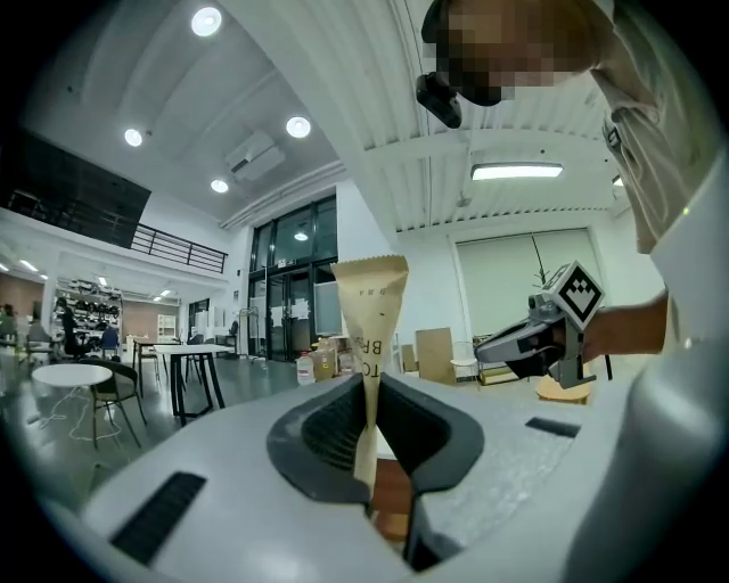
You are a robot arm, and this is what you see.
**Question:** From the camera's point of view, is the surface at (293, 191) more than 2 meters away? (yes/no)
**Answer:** yes

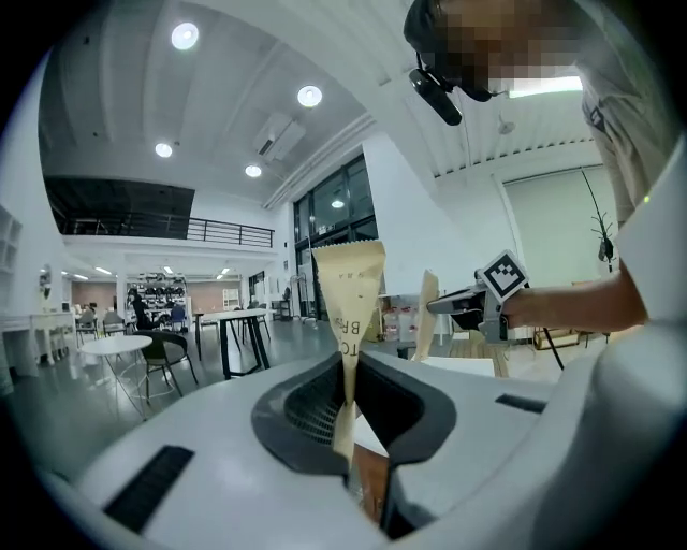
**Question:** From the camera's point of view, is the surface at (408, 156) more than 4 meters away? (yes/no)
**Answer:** no

